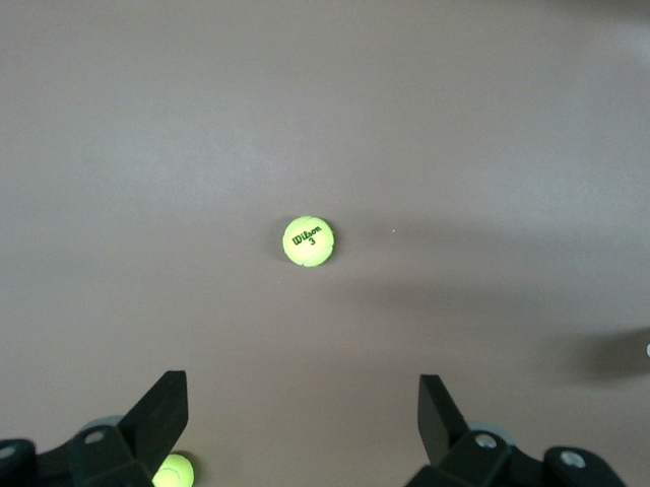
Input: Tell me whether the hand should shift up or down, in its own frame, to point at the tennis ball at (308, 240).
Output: up
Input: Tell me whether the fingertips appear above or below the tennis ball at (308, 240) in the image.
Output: below
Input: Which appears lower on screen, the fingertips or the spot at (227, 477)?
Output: the spot at (227, 477)
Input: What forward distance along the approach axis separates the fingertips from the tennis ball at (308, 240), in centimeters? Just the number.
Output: 35.4
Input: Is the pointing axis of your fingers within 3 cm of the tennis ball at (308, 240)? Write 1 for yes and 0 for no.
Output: 0
